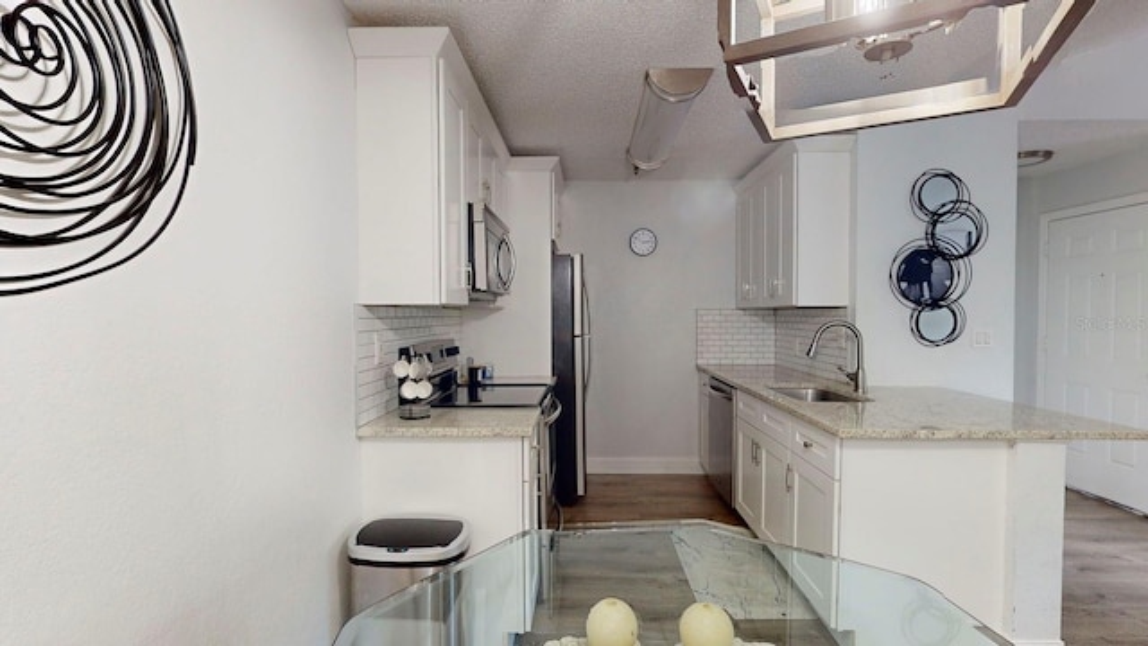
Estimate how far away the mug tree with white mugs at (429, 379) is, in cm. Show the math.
Opposite edges: (425, 341), (425, 418)
Real size ≈ 31.8 cm
Size in pixels = 418 − 341 = 77 px
Focal length ≈ 560 px
Distance from the camera = focal length × real size ÷ size in pixels = 560 × 31.8 ÷ 77 = 231.3 cm
